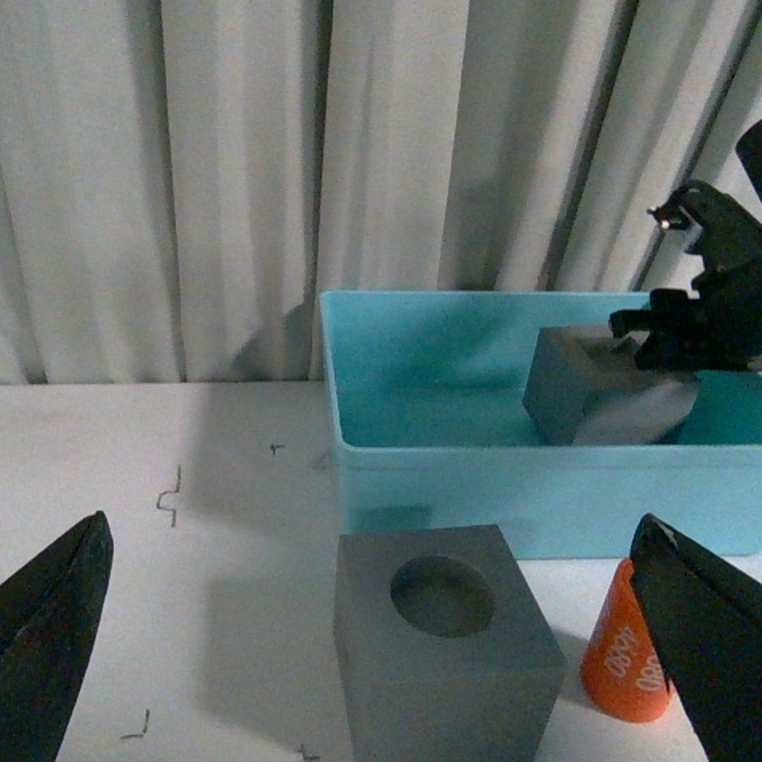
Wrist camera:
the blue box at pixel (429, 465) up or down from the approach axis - down
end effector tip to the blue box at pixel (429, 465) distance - 28.4 cm
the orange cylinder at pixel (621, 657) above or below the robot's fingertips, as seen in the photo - below
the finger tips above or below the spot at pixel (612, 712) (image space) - above
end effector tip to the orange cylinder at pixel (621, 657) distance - 29.2 cm
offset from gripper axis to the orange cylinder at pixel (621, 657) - right 15.4 cm, down 20.9 cm
